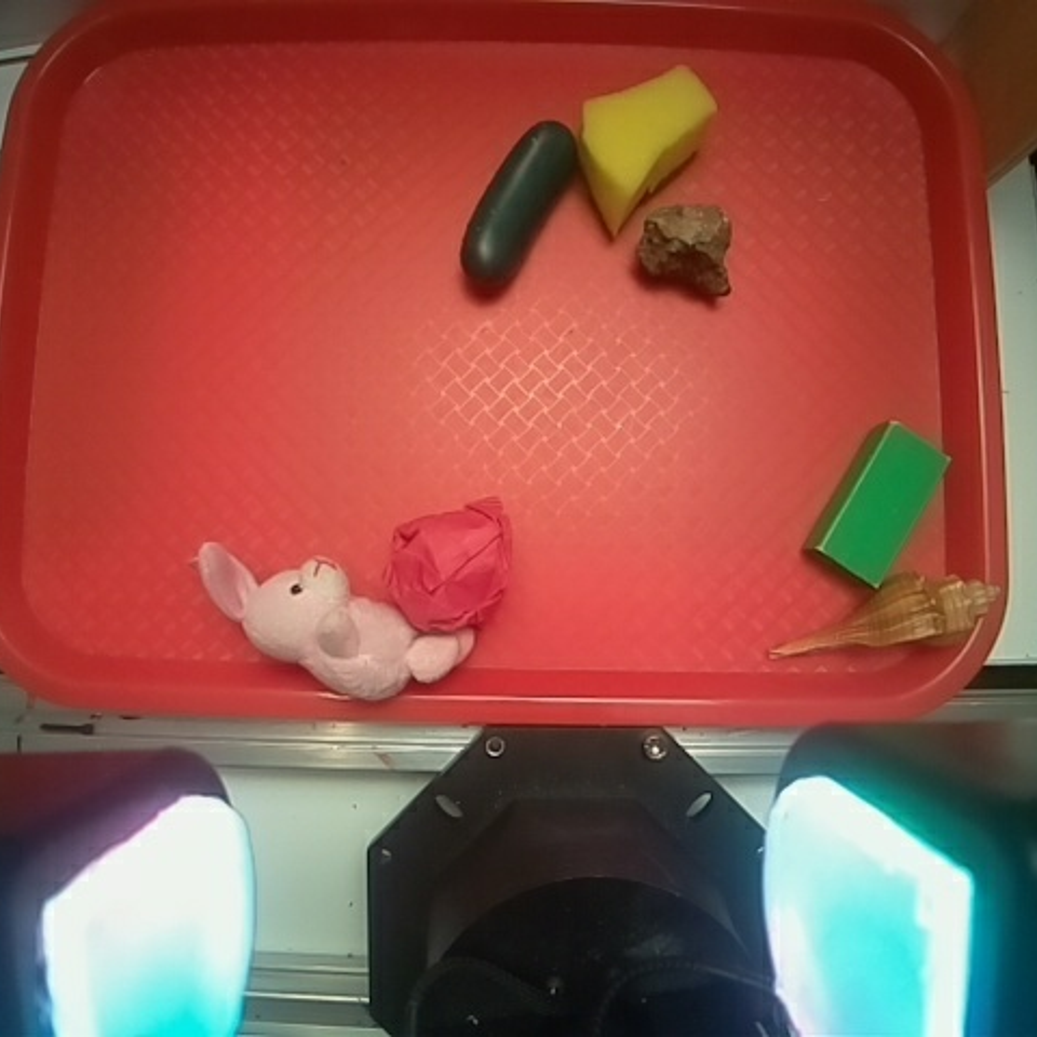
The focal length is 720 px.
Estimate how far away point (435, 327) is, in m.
0.289
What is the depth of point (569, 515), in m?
0.283
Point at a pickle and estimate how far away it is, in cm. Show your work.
Pixel: (515, 204)
Endpoints: (469, 284), (564, 126)
Size in the image = sqrt((564 - 469)**2 + (284 - 126)**2) = 184 px
Actual size ~ 7.4 cm
Depth = focal length * actual size / size in the image = 720 * 7.4 / 184 = 29.0 cm
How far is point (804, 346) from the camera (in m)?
0.288
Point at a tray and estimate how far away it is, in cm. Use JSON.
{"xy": [221, 325], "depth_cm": 28.9}
